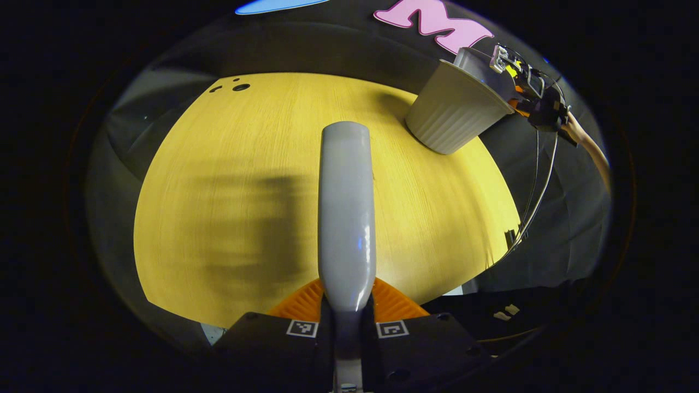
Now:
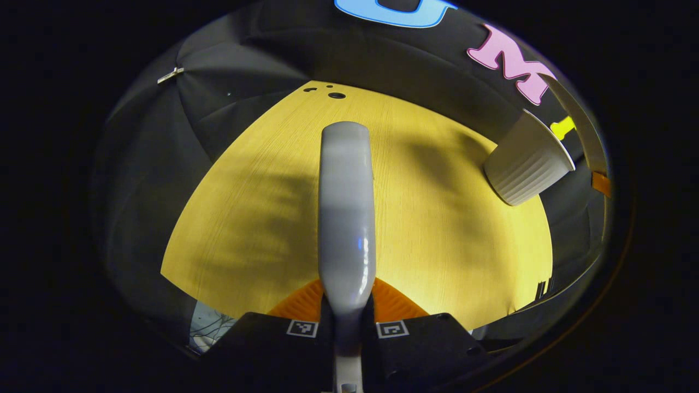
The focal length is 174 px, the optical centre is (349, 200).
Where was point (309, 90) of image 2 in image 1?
[215, 90]
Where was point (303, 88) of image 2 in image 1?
[210, 89]
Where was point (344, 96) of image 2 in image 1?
[248, 86]
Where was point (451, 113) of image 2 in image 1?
[367, 74]
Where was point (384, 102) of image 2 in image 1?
[290, 80]
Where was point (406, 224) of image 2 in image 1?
hidden
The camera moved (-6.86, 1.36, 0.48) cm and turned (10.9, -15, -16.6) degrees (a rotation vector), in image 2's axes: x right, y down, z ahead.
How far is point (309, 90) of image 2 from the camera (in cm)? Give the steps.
In image 1: (215, 90)
Lens distortion: too large to triangulate
Estimated depth: about 47.1 cm
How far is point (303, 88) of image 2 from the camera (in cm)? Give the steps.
In image 1: (210, 89)
Lens distortion: too large to triangulate
Estimated depth: about 48.2 cm
